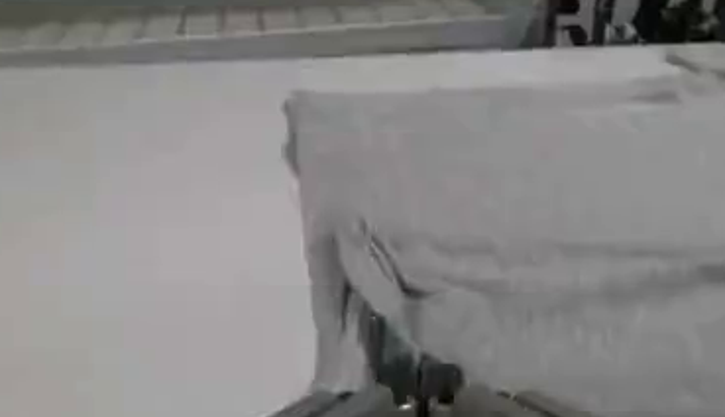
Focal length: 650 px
> What's the camera's distance to point (346, 193)? In centimeters, please. A rough figure will do.
roughly 34 cm
> how far point (372, 75) from point (130, 144)
In centimeters, please. A rough figure will do.
roughly 21 cm
> Depth to point (615, 38), please. In centimeters, please. A rough figure will do.
roughly 114 cm
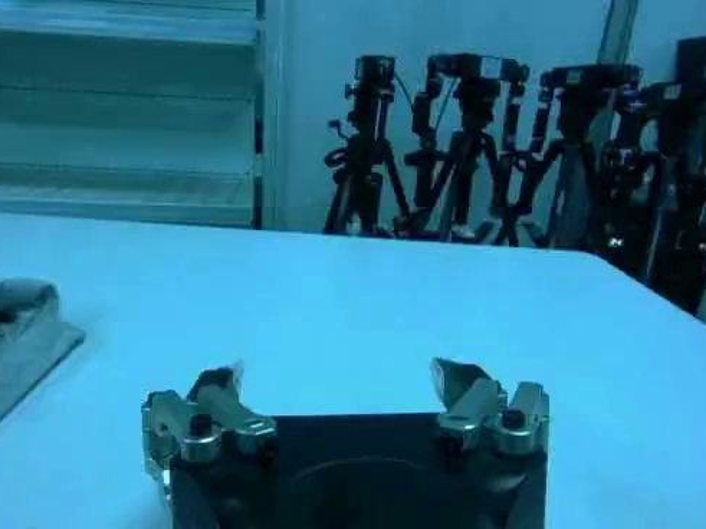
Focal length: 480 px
> What's the camera's distance to point (371, 272)? In centimeters, please. A rough figure will do.
roughly 60 cm
> how far point (564, 275) from point (216, 63)
In centimeters, please. A rough figure will do.
roughly 102 cm
> Depth to point (216, 63), please. In centimeters, please. A rough figure will do.
roughly 124 cm
